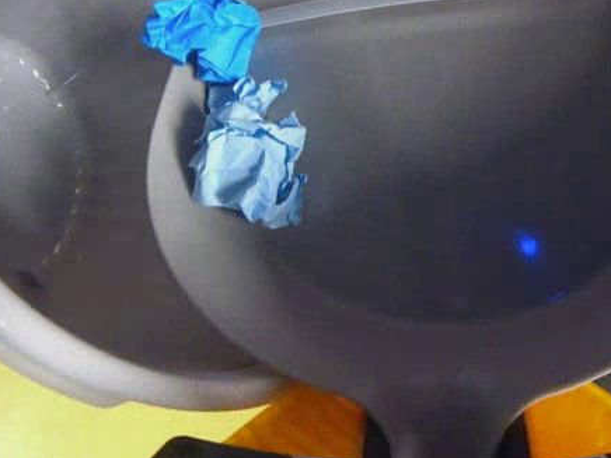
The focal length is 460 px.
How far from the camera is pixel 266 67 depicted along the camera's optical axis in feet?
0.568

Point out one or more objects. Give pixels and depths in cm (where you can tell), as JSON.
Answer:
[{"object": "dark blue paper ball", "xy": [208, 31]}, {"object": "grey dustpan", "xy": [505, 182], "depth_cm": 14.2}]

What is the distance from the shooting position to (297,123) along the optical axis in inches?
6.69

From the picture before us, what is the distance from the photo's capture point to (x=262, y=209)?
0.171 m

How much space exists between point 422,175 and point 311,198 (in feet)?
0.142

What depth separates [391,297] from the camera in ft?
0.512

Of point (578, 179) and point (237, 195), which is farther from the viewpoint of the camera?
point (237, 195)

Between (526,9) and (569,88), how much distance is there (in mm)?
38

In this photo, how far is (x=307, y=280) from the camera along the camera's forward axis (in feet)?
0.555

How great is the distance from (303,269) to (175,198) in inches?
2.19

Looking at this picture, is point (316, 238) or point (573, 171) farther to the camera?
point (316, 238)

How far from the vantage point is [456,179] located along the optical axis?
0.150 metres

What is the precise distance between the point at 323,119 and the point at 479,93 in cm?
6.1

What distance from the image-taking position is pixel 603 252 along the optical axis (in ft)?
0.404

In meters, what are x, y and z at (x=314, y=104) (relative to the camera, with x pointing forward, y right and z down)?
(0.167, 0.002, -0.054)

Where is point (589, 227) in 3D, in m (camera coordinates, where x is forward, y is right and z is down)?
(0.126, 0.092, 0.003)

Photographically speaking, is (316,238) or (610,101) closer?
(610,101)

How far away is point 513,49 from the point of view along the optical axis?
0.132 metres
